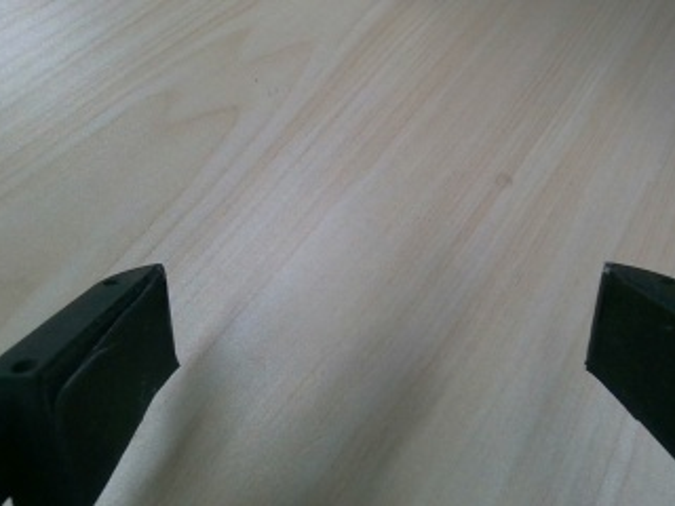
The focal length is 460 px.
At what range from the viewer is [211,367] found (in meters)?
0.12

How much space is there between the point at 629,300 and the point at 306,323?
78 mm

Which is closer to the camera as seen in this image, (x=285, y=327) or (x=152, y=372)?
(x=152, y=372)

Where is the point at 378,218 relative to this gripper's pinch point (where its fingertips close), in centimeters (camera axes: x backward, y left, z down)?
(-3.1, -0.4, -1.9)

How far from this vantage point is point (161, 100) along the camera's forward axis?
0.15 meters

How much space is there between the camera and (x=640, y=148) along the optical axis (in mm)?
170

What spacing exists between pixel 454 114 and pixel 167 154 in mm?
100

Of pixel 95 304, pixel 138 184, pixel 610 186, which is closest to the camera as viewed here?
pixel 95 304

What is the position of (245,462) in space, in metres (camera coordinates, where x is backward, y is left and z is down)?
(-0.113, 0.023, 0.052)

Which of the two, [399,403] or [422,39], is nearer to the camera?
[399,403]

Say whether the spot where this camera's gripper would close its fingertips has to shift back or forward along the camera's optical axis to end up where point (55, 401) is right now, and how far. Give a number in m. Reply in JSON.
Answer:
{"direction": "back", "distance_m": 0.056}

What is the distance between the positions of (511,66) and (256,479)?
0.559 feet

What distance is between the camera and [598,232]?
0.502ft

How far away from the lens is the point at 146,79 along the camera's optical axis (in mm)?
155

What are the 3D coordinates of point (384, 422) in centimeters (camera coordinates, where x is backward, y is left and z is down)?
(-12.1, -1.3, 4.5)

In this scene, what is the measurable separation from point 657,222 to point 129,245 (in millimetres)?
173

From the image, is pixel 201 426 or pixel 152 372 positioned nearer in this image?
pixel 152 372

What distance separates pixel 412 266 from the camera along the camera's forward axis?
140 millimetres

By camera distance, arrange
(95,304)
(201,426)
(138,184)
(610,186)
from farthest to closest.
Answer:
(610,186), (138,184), (201,426), (95,304)

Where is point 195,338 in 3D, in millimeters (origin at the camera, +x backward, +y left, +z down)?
(-123, 38, 23)

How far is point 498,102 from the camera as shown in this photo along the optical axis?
0.17 metres

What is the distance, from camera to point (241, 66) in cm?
16.2

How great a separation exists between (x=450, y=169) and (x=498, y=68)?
55mm

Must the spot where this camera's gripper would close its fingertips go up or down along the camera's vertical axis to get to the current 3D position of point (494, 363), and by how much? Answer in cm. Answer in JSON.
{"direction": "down", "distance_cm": 2.4}

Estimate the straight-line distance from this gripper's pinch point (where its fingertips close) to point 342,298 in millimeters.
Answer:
22

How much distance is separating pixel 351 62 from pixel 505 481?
0.14 meters

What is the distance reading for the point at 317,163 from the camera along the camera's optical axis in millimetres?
150
